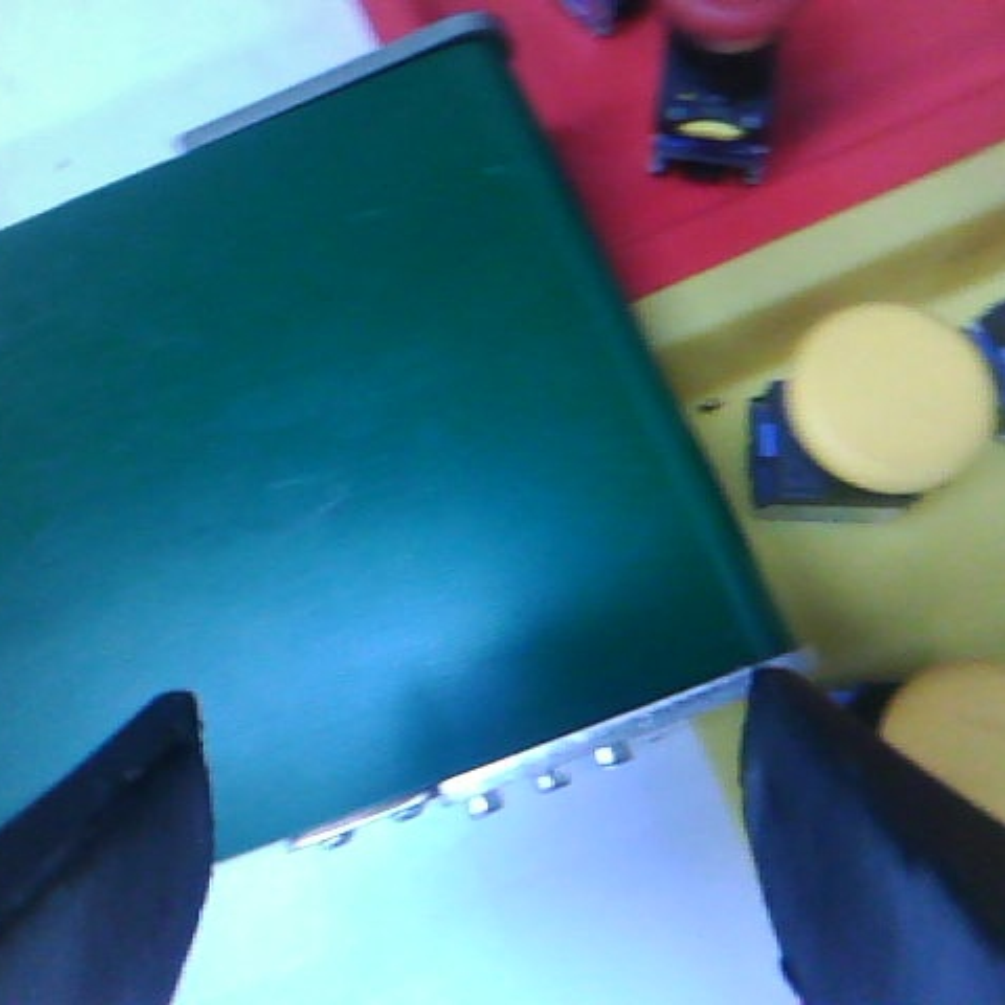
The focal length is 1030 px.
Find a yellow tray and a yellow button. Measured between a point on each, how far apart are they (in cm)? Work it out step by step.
Yellow tray: pixel (980, 574), depth ≈ 26.9 cm
Yellow button: pixel (892, 396), depth ≈ 20.2 cm
Gap across the image ≈ 6.5 cm
Depth gap = 26.9 − 20.2 = 6.7 cm
Total distance = √(gap across the image² + depth gap²) = √(6.5² + 6.7²) = 9.3 cm
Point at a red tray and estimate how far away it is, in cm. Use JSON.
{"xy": [897, 88], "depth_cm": 29.3}
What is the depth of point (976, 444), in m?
0.20
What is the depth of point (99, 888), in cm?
8.3
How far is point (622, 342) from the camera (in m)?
0.22
